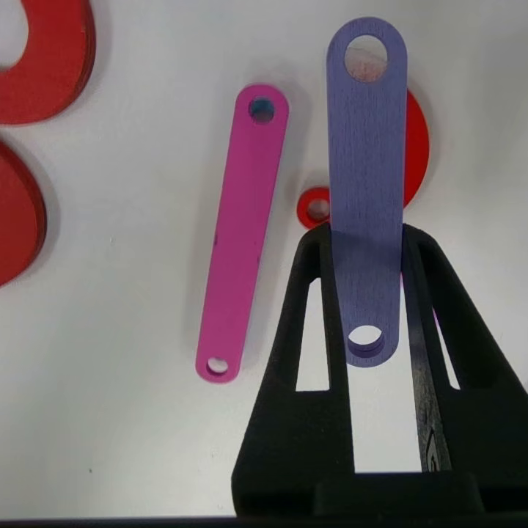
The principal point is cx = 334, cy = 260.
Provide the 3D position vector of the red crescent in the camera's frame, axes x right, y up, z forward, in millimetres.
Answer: (33, 45, 187)
